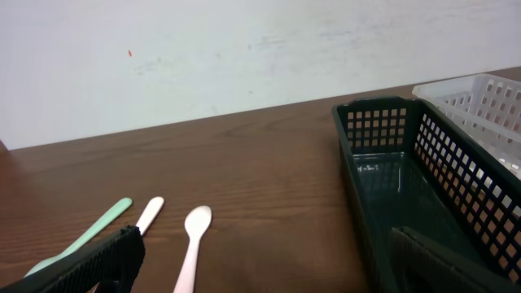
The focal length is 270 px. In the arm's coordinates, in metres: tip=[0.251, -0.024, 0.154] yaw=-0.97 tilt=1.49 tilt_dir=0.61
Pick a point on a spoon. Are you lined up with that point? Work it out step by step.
Spoon: at (193, 243)
Where the gripper would land, going straight down: below the picture
Error right in the picture ≈ -0.100 m
Error up in the picture ≈ 0.141 m
Picture right, in the arm's axes = (cos(yaw), sin(yaw)) = (cos(-0.97), sin(-0.97)) = (0.565, -0.825)
Picture up, in the arm's axes = (-sin(yaw), cos(yaw)) = (0.825, 0.565)
Move = error right × picture right + error up × picture up = -0.100 × (0.565, -0.825) + 0.141 × (0.825, 0.565) = (0.060, 0.162) m
New position = tip + move = (0.251, -0.024) + (0.060, 0.162) = (0.311, 0.138) m
Length of the move = √(0.060² + 0.162²) = 0.173 m
Lined up (within 0.02 m)? 0.173 ≥ 0.02, so no
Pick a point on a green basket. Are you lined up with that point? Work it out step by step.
Green basket: at (408, 187)
Where the gripper would land, going straight down: below the picture
Error right in the picture ≈ 0.169 m
Error up in the picture ≈ 0.197 m
Picture right, in the arm's axes = (cos(yaw), sin(yaw)) = (cos(-0.97), sin(-0.97)) = (0.565, -0.825)
Picture up, in the arm's axes = (-sin(yaw), cos(yaw)) = (0.825, 0.565)
Move = error right × picture right + error up × picture up = 0.169 × (0.565, -0.825) + 0.197 × (0.825, 0.565) = (0.258, -0.028) m
New position = tip + move = (0.251, -0.024) + (0.258, -0.028) = (0.509, -0.052) m
Length of the move = √(0.258² + (-0.028)²) = 0.260 m
Lined up (within 0.02 m)? 0.260 ≥ 0.02, so no
